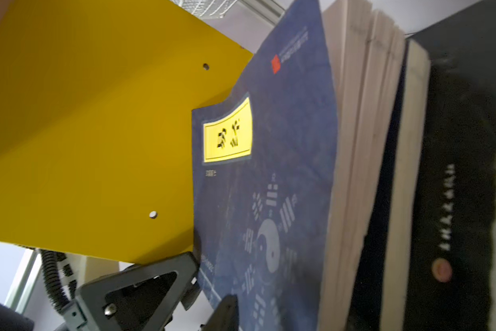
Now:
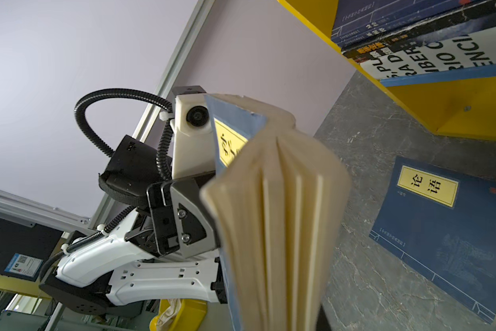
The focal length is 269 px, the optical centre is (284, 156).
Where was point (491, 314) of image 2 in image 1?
out of view
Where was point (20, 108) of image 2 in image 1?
out of view
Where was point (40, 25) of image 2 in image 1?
out of view
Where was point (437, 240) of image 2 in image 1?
out of view
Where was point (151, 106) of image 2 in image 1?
[19, 285]
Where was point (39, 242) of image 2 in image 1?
out of view
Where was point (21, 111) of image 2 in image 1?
out of view
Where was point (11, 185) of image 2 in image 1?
out of view
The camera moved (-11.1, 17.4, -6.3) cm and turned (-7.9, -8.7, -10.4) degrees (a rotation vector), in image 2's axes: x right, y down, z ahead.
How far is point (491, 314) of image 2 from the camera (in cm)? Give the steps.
In image 1: out of view, so can't triangulate
Depth by eye: about 26.2 cm
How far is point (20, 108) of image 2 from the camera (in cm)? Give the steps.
In image 1: out of view, so can't triangulate
Depth by eye: about 59.9 cm
